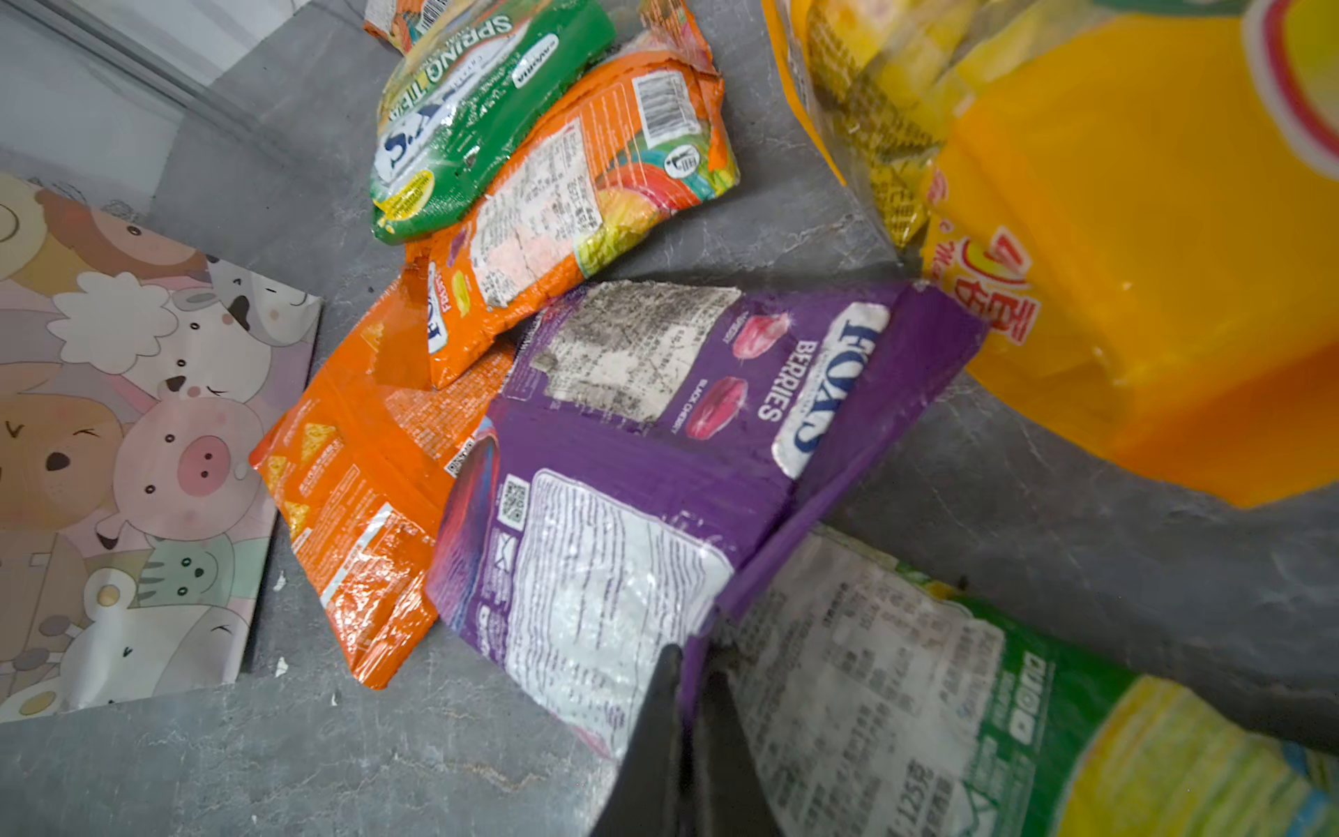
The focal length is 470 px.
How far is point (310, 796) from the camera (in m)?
0.208
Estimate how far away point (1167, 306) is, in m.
0.064
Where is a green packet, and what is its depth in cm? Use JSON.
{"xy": [476, 82], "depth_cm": 18.9}
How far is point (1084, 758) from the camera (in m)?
0.081
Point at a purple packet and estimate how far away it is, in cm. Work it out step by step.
Location: (630, 507)
Opposite edges: (495, 662), (791, 292)
Apparent size = √((791 - 495)² + (662 - 292)²) = 474 px
Real size ≈ 11.7 cm
Depth = focal length × real size / apparent size = 470 × 11.7 / 474 = 11.6 cm
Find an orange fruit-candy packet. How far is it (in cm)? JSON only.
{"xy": [625, 155], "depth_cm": 15.6}
